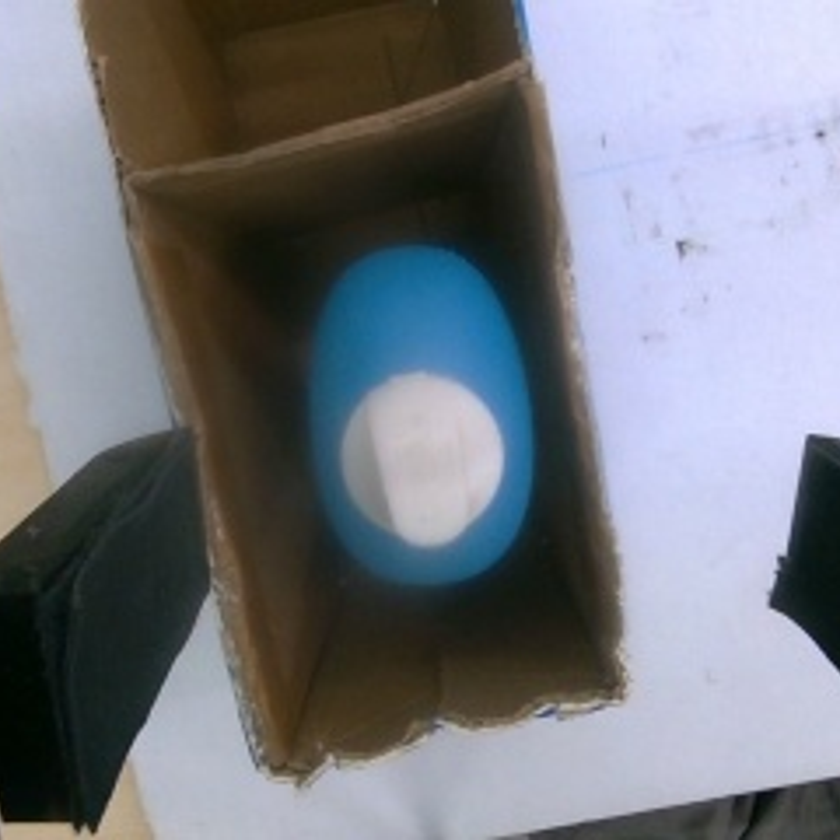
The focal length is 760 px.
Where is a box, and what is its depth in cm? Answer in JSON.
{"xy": [278, 92], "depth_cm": 33.2}
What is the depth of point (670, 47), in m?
0.328
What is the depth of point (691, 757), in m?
0.359
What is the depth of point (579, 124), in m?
0.332
